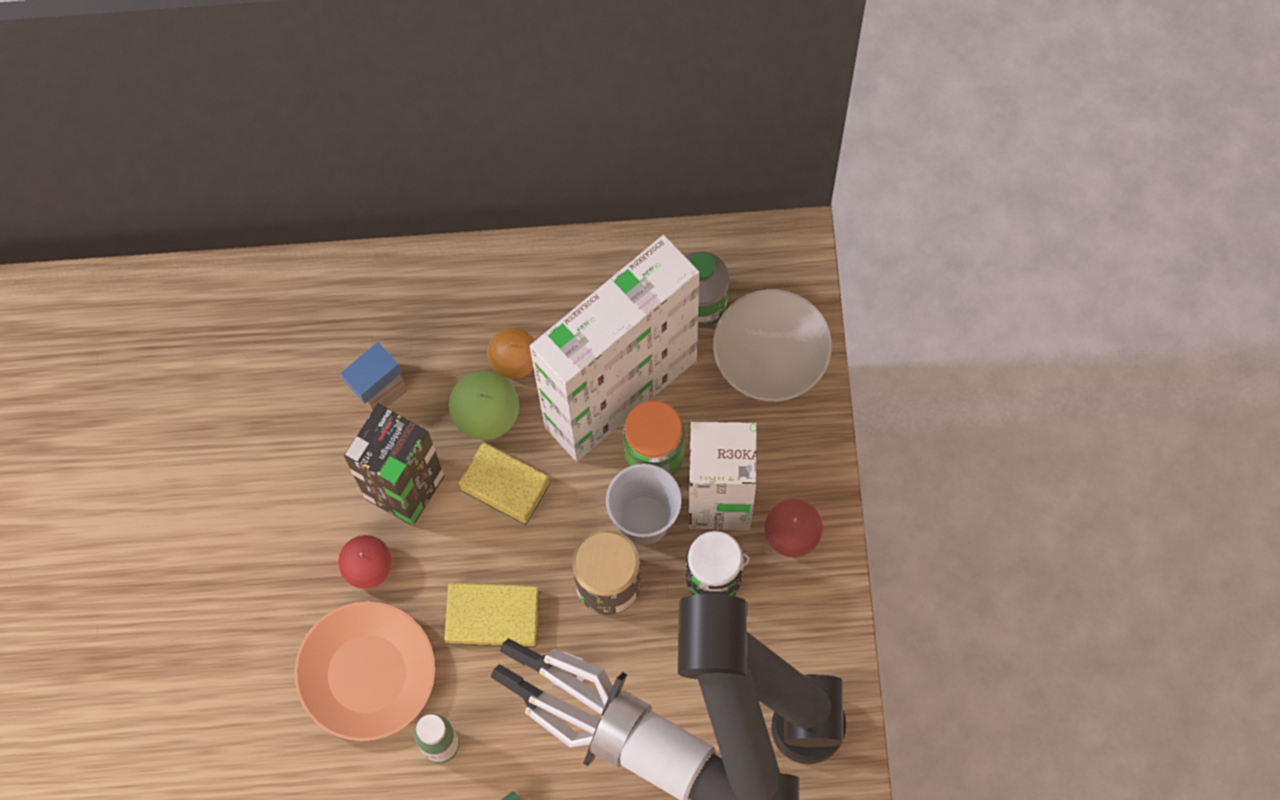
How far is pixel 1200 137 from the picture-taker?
3680mm

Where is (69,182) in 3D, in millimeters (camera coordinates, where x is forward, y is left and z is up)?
(2657, 657, 251)

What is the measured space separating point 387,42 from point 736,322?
1.893ft

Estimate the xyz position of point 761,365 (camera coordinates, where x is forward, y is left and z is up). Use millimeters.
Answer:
(2712, -143, 41)

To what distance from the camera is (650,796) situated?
2568 mm

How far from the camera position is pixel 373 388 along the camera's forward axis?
263.9 cm

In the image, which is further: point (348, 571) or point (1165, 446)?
point (1165, 446)

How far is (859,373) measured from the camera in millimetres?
3570

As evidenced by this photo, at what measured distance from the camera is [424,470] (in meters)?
2.577

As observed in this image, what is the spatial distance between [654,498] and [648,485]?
3.3 centimetres

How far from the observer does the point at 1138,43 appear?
3731mm

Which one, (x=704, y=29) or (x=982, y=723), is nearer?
(x=704, y=29)

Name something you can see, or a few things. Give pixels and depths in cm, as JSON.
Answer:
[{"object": "box", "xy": [722, 475], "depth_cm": 247.1}, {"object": "bowl", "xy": [772, 345], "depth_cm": 271.9}]

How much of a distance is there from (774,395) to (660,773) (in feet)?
2.119

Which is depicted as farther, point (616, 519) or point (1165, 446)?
point (1165, 446)

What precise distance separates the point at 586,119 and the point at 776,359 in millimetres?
368

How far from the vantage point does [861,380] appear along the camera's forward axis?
3.567 metres

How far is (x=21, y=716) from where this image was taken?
2604 mm
